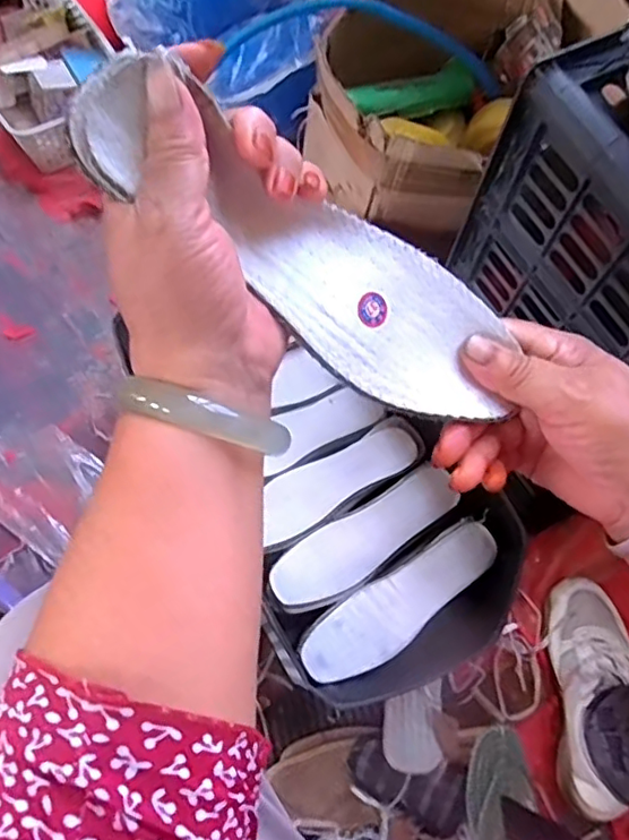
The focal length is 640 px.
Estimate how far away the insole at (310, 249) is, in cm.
27.5
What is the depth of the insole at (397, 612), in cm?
64.9
